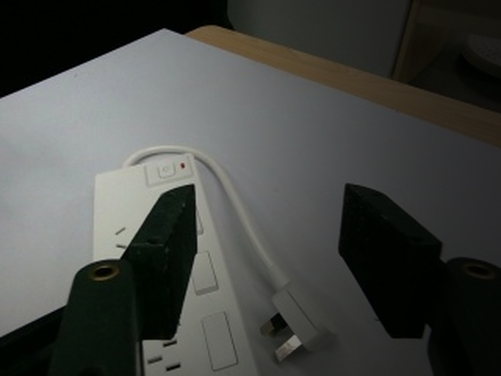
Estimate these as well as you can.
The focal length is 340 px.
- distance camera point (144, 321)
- Point (144, 321) sits about 2.9 inches away.
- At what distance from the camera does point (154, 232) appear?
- Estimated at 3.1 inches.
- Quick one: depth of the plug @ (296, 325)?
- Roughly 7.1 inches.
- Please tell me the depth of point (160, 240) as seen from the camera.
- It's 2.9 inches away.
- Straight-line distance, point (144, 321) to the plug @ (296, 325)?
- Somewhere around 4.9 inches.
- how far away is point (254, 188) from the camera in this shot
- It's about 11.6 inches away.
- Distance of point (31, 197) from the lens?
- It's 11.7 inches away.
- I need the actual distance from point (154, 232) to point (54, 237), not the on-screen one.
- Estimated: 9.1 inches.
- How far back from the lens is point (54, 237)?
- Looks like 10.4 inches.
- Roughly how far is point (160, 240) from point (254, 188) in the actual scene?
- About 8.7 inches.
